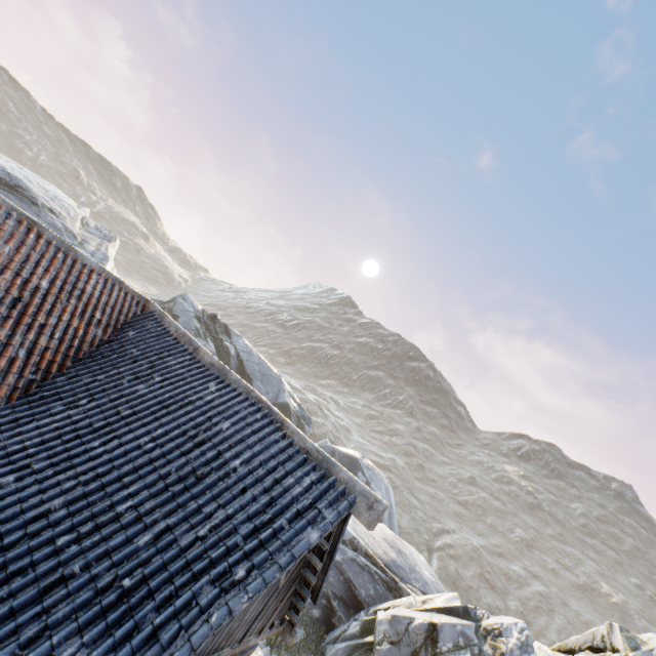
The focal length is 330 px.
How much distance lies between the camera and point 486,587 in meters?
35.5

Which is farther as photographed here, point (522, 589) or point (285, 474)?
point (522, 589)

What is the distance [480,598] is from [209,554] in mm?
41942

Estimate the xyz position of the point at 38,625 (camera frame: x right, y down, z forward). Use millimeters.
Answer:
(-2747, 2825, 3111)

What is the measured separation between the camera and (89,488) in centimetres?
433

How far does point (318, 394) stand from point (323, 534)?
2397 inches

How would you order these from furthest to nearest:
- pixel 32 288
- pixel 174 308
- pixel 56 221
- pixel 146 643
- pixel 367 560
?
pixel 174 308, pixel 56 221, pixel 367 560, pixel 32 288, pixel 146 643

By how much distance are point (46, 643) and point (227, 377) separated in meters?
4.05

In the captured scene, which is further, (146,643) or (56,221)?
(56,221)

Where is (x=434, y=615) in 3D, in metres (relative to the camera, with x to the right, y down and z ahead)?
(3.50, 9.50, 10.84)

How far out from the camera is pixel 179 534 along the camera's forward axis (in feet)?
13.0

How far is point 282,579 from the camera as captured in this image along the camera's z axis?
16.6 feet

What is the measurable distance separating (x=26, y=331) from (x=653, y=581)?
104 meters

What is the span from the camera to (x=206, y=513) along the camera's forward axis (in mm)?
4203

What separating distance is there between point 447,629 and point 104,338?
12.8m

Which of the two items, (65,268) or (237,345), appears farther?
(237,345)

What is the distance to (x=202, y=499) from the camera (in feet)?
14.3

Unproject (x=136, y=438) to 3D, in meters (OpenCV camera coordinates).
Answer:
(-2.99, 1.72, 5.13)

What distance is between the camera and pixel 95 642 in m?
3.09

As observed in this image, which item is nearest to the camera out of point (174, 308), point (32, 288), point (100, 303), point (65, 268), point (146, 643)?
point (146, 643)

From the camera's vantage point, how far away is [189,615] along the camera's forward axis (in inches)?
129

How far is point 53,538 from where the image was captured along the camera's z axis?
12.4 ft

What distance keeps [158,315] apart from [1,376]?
3.34 m
